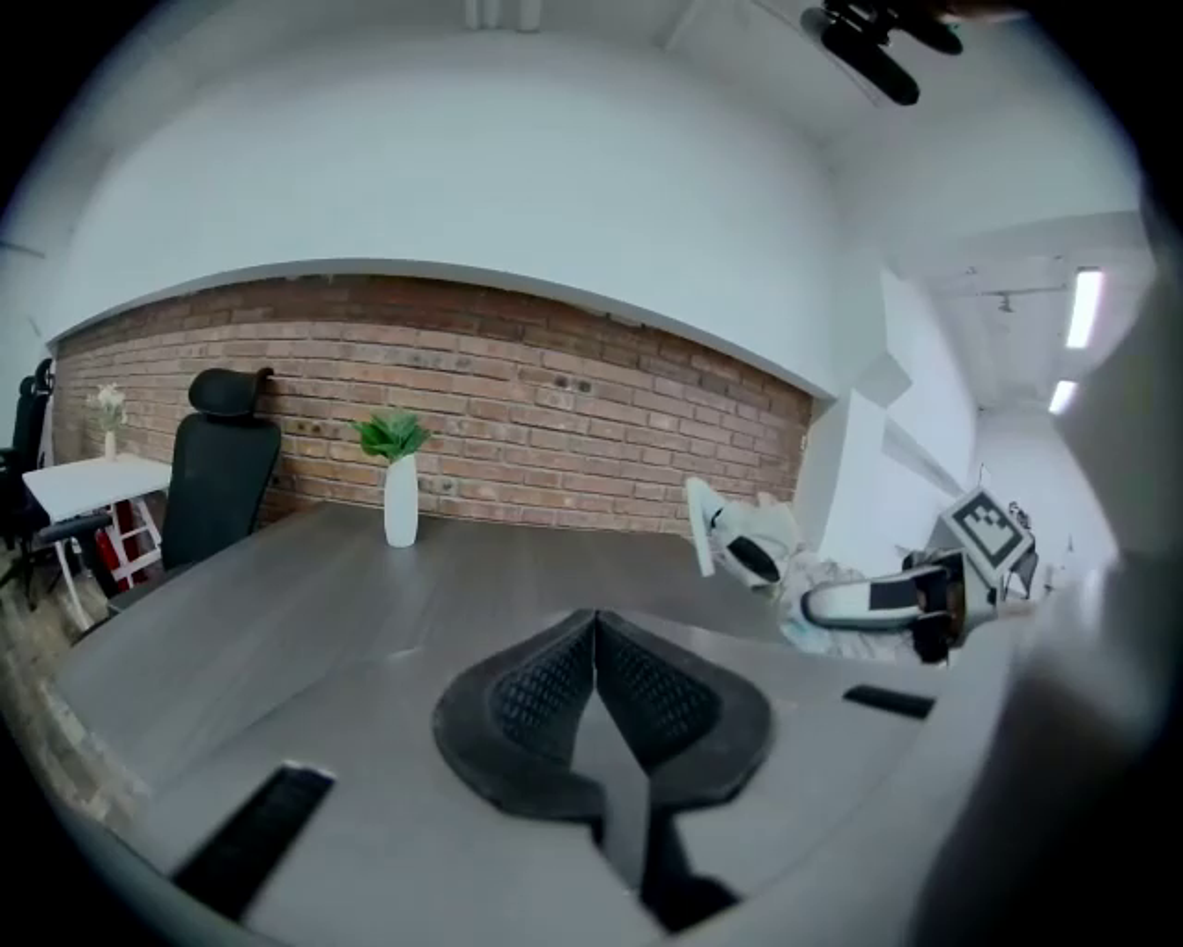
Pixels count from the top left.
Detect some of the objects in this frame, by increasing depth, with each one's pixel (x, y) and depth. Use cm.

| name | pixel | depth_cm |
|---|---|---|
| green leafy plant | [392, 437] | 49.3 |
| white vase | [402, 479] | 52.6 |

